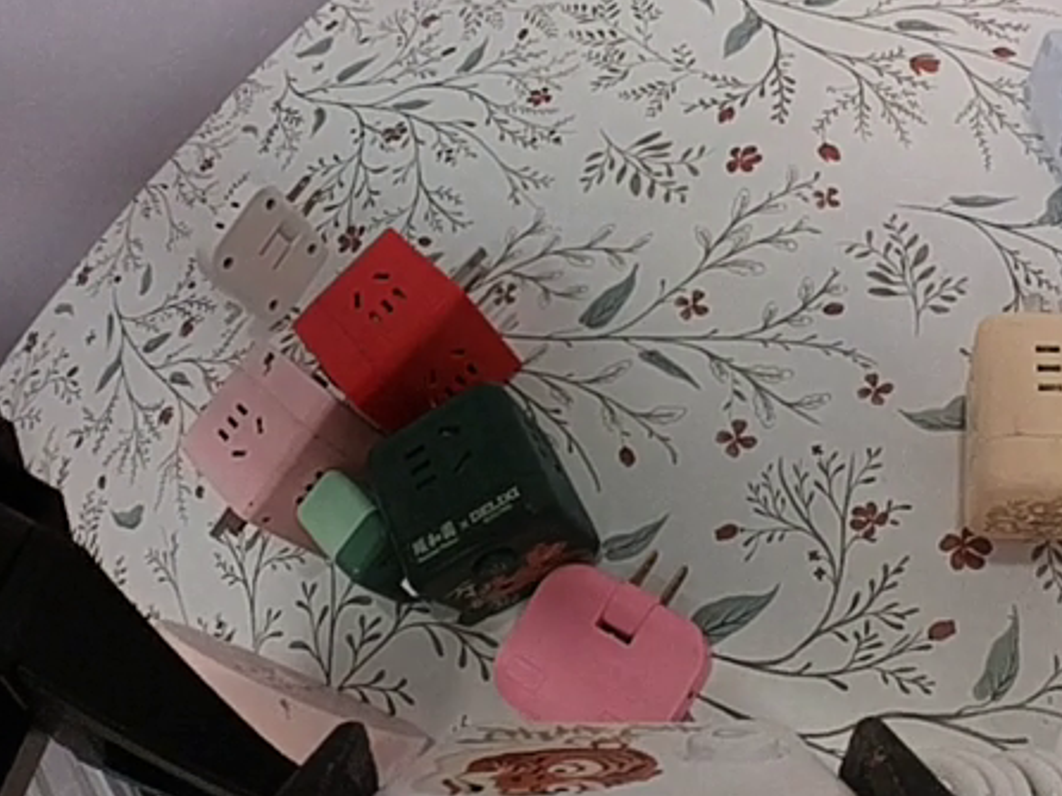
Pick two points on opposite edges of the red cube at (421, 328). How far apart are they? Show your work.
True span ≈ 5.8 cm
Endpoints: (350, 400), (461, 289)
Span in the image = √((461 − 350)² + (400 − 289)²) = 157 px
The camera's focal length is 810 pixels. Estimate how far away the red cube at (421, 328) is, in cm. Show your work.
Distance from the camera = focal length × true span / span in the image = 810 × 5.8 / 157 = 29.9 cm
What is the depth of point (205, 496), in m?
0.362
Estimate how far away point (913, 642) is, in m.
0.241
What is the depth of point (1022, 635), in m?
0.229
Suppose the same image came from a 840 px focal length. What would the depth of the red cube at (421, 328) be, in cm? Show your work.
Distance from the camera = focal length × true span / span in the image = 840 × 5.8 / 157 = 31.0 cm
